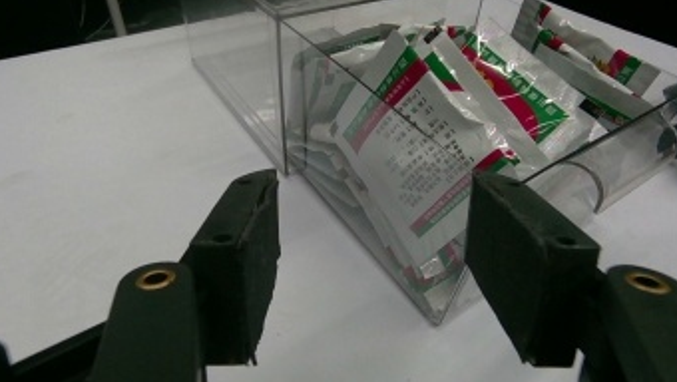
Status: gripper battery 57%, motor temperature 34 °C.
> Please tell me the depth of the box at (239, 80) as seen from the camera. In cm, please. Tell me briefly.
Around 29 cm.
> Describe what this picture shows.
Two dark gripper fingers are in front of a clear plastic container filled with printed packets, on a pale table.
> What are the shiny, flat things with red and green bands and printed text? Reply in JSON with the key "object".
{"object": "sealed packets"}
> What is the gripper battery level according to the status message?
The gripper battery is at 57%.
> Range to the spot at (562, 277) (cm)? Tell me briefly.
Approximately 7 cm.
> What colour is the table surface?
White or light grey
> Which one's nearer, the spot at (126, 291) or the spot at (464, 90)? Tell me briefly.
Looks like the spot at (126, 291).
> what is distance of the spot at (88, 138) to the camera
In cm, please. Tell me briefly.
About 31 cm.
